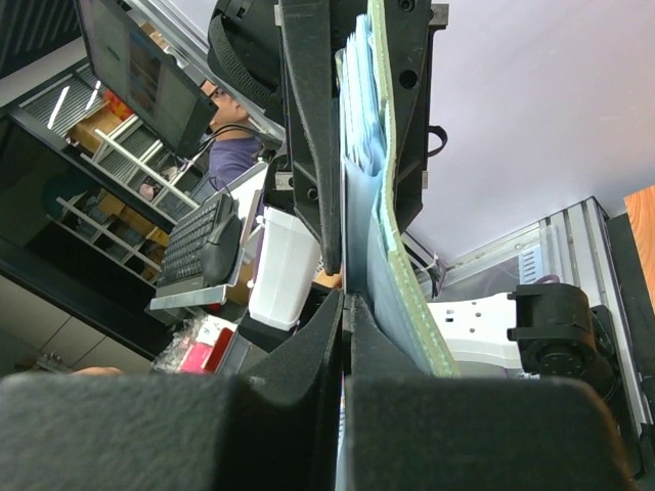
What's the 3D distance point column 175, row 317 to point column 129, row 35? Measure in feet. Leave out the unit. 14.0
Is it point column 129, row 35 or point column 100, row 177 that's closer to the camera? point column 129, row 35
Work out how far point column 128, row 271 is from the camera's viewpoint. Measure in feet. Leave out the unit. 14.9
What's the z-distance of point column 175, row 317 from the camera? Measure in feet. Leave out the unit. 14.7
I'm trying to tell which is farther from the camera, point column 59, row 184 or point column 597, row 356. point column 59, row 184
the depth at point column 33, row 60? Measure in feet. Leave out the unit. 13.7
